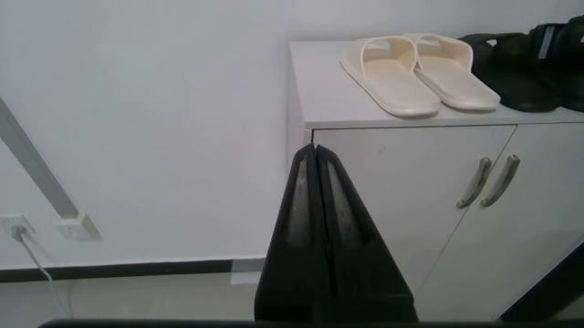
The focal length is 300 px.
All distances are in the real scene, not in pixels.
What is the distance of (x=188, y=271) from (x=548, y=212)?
872mm

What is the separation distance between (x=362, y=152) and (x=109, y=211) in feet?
2.204

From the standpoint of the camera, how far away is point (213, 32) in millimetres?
501

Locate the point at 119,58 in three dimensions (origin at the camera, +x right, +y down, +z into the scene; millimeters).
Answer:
(-292, -189, 512)

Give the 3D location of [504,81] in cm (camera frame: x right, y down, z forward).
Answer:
(27.1, -10.8, 36.8)

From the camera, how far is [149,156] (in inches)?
25.20

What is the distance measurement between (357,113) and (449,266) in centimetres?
39.7

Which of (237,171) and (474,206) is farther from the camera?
(237,171)

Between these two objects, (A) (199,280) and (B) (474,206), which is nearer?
(B) (474,206)

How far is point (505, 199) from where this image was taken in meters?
0.424

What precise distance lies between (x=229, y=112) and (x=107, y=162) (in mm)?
296

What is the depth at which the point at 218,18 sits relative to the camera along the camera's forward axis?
19.26 inches

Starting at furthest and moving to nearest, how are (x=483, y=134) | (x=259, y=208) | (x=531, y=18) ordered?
(x=259, y=208), (x=531, y=18), (x=483, y=134)

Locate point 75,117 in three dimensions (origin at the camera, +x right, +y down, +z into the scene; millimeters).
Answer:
(-413, -96, 572)

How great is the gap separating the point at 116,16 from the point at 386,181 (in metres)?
0.487

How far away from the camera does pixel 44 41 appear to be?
486 millimetres

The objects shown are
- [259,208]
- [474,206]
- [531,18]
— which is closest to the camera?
[474,206]

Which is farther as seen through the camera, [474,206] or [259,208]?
[259,208]

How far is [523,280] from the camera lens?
23.63 inches

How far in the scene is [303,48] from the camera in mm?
478

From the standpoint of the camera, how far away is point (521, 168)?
15.11 inches

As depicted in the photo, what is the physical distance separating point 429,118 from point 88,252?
0.920 metres

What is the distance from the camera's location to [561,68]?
37.7 cm
